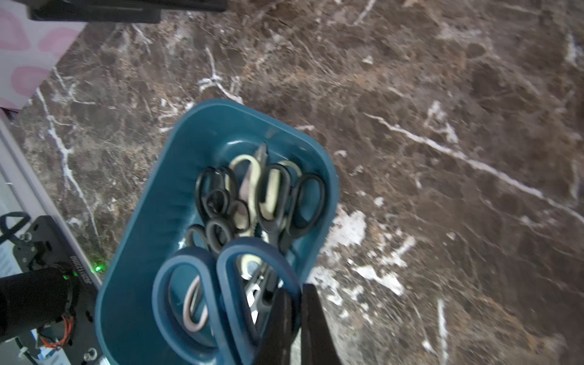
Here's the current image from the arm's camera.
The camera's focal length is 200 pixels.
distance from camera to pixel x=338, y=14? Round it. 0.24 m
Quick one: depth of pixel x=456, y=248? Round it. 0.19 m
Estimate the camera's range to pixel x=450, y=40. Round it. 0.21 m
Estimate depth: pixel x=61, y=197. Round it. 0.29 m
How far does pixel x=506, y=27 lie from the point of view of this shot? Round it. 0.20 m
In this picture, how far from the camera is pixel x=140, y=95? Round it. 0.28 m
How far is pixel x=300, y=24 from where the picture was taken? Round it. 0.25 m
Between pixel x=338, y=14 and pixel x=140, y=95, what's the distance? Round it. 0.28 m
